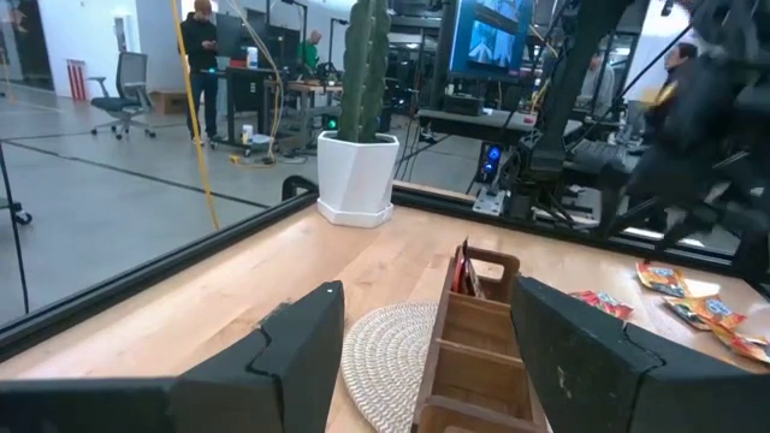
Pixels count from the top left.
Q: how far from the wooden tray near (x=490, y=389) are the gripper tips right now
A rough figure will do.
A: Approximately 23 cm.
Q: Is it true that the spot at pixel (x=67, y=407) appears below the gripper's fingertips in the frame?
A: Yes.
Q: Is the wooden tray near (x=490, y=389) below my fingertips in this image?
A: Yes.
